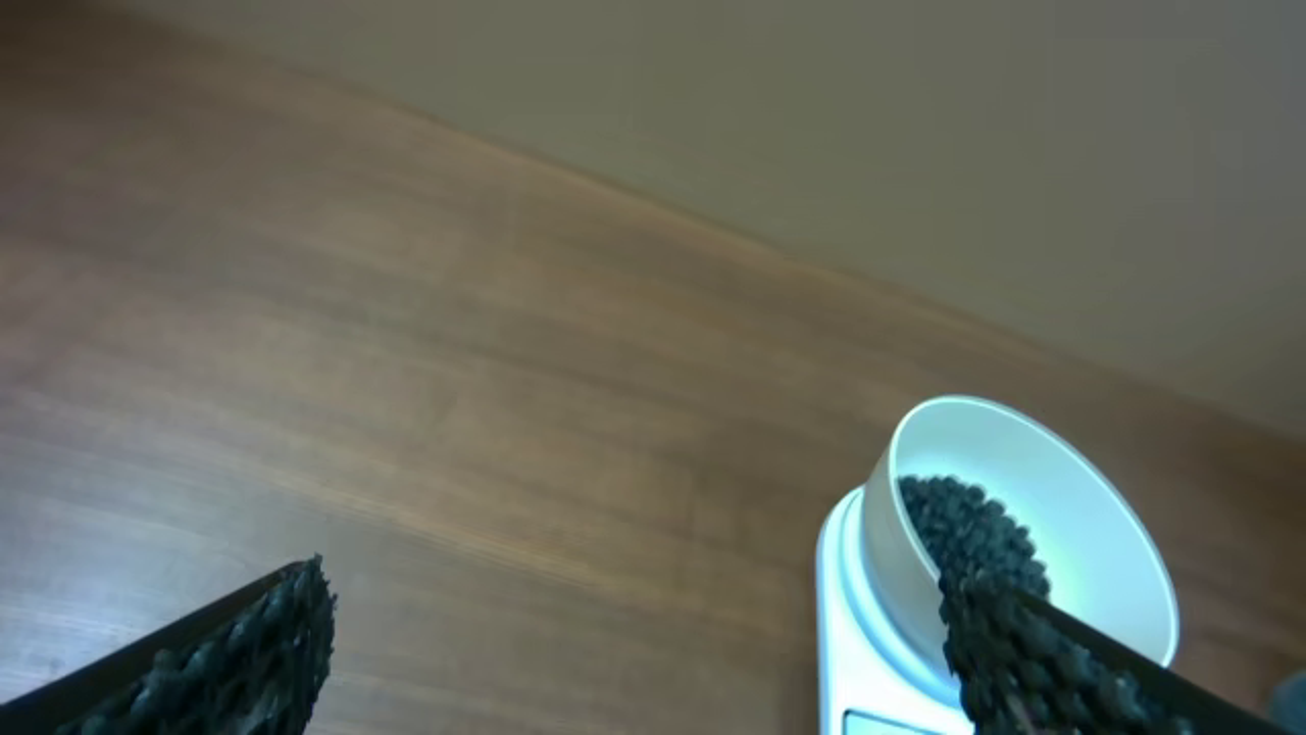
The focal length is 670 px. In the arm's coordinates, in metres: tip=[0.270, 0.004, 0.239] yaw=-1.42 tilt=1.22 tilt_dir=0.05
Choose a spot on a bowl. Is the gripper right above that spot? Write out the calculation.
Bowl: pixel (1013, 552)
Where the gripper would land: below the picture
Offset right in the picture ~ 0.282 m
Offset up in the picture ~ 0.149 m
Picture right, in the arm's axes = (cos(yaw), sin(yaw)) = (cos(-1.42), sin(-1.42)) = (0.150, -0.989)
Picture up, in the arm's axes = (-sin(yaw), cos(yaw)) = (0.989, 0.150)
Move = offset right * picture right + offset up * picture up = 0.282 * (0.150, -0.989) + 0.149 * (0.989, 0.150) = (0.190, -0.257) m
New position = tip + move = (0.270, 0.004) + (0.190, -0.257) = (0.460, -0.253) m
Distance to move = sqrt(0.190**2 + (-0.257)**2) = 0.320 m
Lined up (within 0.02 m)? 0.320 >= 0.02, so no
